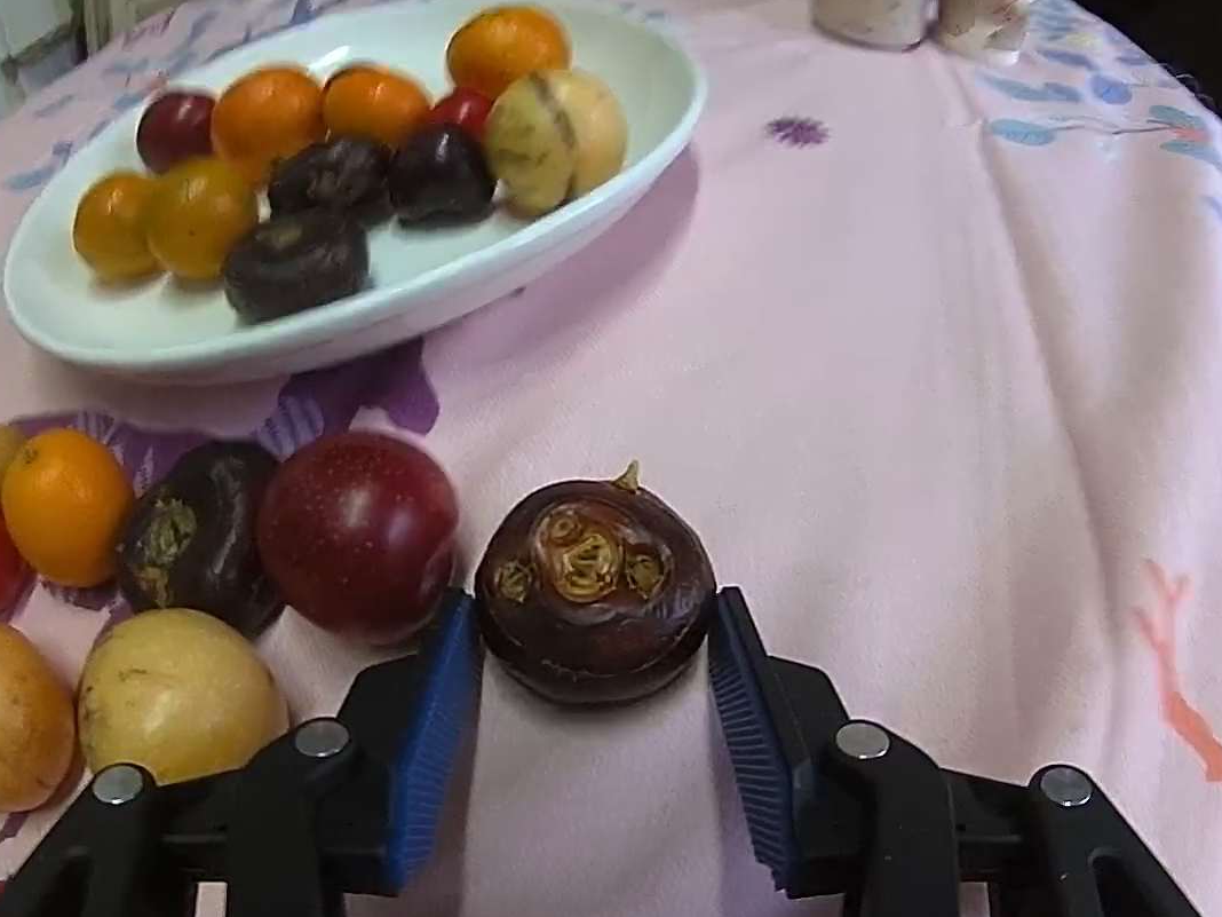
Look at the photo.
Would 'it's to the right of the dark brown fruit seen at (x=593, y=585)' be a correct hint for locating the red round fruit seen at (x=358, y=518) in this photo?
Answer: No.
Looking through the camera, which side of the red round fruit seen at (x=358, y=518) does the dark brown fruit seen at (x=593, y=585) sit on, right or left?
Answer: Right.
